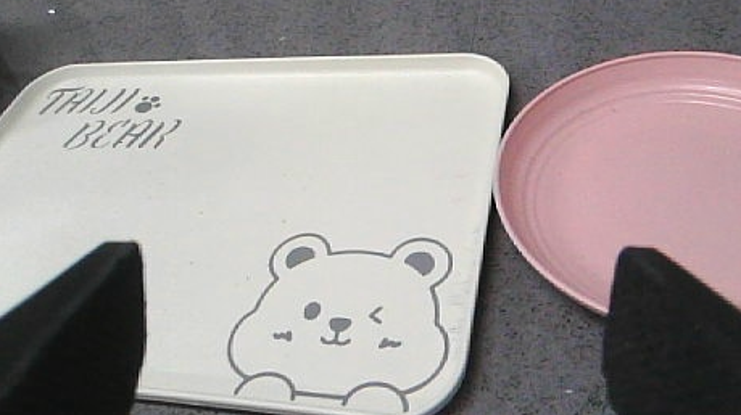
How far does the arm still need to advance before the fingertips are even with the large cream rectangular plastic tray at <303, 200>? ~332 millimeters
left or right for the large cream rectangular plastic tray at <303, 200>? left
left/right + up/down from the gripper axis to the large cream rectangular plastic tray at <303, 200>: left: 44 millimeters, down: 159 millimeters
